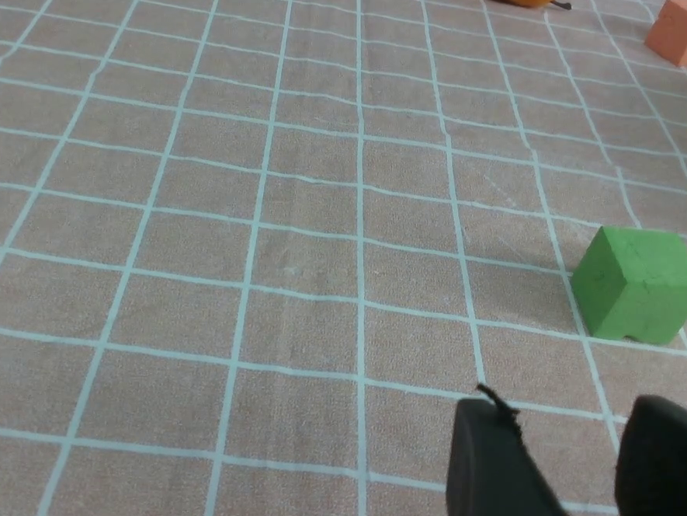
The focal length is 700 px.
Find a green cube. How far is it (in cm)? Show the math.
Position in the image: (637, 284)
Endpoints: (633, 340), (644, 229)
Apparent size = √((644 - 633)² + (340 - 229)²) = 112 px
Real size ≈ 4.9 cm
Depth = focal length · real size / apparent size = 700 · 4.9 / 112 = 30.6 cm
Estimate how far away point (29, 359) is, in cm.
26.6
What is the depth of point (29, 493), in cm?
22.8
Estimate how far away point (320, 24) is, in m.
0.514
